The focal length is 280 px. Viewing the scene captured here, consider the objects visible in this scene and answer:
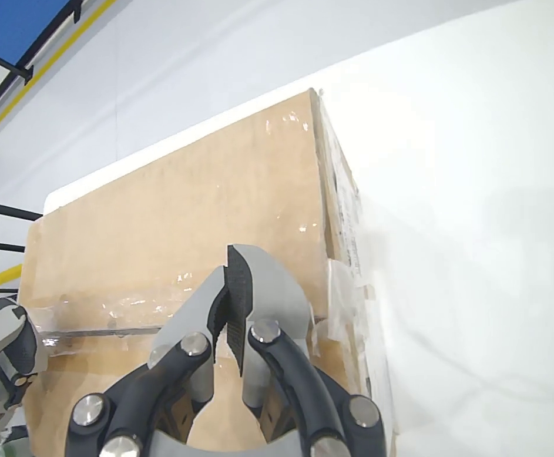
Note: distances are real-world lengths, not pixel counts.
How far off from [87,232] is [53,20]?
8.257 feet

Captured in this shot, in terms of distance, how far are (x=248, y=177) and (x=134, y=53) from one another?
1.766 m

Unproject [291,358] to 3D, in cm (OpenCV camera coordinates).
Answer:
(0.3, 3.2, 6.7)

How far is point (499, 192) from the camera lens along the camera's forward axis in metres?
0.255

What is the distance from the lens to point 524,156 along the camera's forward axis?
0.830 feet

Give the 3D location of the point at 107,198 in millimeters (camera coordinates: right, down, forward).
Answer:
(-142, -24, 223)

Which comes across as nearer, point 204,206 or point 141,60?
point 204,206

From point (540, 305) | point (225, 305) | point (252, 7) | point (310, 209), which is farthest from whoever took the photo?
point (252, 7)

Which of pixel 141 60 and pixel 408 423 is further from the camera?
pixel 141 60

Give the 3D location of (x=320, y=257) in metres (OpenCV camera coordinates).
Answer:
(0.020, 0.016, 0.142)

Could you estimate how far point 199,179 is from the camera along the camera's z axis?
183 mm

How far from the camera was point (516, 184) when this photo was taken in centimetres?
25.2

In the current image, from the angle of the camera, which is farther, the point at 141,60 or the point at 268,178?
the point at 141,60

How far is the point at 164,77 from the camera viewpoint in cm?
133.8

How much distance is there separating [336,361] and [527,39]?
328mm

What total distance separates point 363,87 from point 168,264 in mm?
272

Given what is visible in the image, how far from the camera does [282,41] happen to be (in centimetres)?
109.6

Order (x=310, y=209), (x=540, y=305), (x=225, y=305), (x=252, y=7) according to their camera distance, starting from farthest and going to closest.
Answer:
(x=252, y=7) > (x=540, y=305) > (x=310, y=209) > (x=225, y=305)

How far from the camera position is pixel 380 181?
29.5 centimetres

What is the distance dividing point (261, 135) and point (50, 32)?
267.0cm

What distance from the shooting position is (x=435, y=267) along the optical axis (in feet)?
0.864

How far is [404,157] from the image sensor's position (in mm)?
290

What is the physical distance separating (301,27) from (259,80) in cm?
23.5
